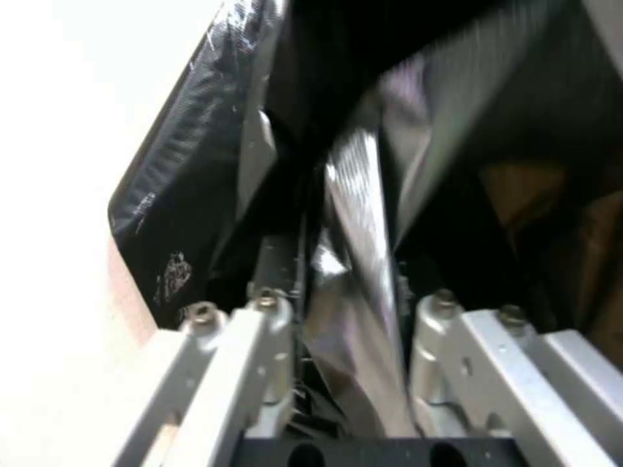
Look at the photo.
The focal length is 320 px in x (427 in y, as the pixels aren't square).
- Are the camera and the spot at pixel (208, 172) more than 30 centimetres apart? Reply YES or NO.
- NO
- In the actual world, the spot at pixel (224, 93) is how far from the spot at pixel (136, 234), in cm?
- 6.7 centimetres
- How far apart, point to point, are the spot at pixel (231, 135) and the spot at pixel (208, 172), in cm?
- 1.7 centimetres
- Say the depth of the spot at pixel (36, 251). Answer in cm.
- 17.1 centimetres
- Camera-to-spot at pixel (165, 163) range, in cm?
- 15.1 centimetres
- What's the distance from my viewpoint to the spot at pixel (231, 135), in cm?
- 15.4 centimetres
